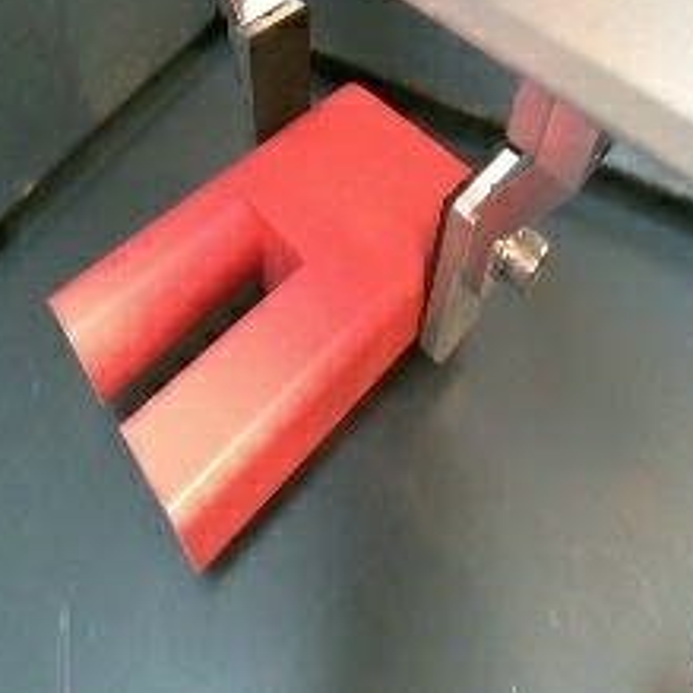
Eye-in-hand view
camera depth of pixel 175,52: 20.3 cm
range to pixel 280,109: 16.6 cm
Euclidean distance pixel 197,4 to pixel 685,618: 23.4 cm
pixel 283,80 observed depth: 16.0 cm
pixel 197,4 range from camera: 21.1 cm
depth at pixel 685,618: 11.7 cm
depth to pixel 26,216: 16.6 cm
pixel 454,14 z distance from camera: 7.0 cm
